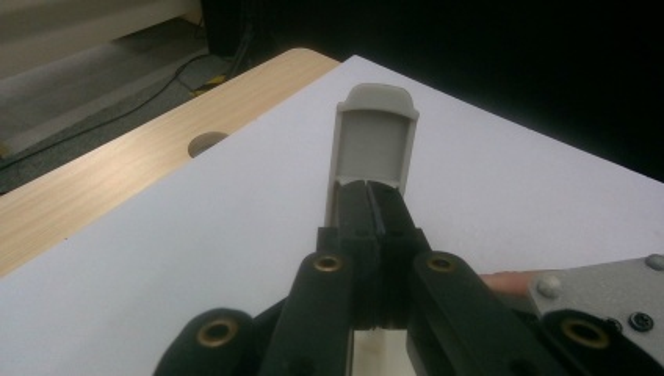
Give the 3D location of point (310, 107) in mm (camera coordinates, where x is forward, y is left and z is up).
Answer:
(396, 25, 94)

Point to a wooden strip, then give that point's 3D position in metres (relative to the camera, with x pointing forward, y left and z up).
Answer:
(118,180), at (0.326, 0.206, 0.007)

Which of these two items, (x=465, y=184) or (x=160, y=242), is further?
(x=465, y=184)

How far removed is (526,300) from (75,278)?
27.8 centimetres

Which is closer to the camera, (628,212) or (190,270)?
(190,270)

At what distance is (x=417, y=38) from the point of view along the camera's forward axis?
0.500 m

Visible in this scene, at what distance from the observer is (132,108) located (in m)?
1.409

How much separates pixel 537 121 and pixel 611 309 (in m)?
0.447

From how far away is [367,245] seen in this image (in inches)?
3.22

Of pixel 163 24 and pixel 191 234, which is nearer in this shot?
pixel 191 234

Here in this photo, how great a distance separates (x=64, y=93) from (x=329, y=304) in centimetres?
182.3

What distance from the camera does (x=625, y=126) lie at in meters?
0.429

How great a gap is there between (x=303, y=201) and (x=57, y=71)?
1801 millimetres

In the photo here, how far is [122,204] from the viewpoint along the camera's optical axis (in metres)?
0.282

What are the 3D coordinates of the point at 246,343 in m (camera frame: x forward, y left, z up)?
(0.057, 0.014, -0.026)

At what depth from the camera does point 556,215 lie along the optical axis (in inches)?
12.44

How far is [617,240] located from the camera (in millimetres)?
301

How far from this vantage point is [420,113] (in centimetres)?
40.6
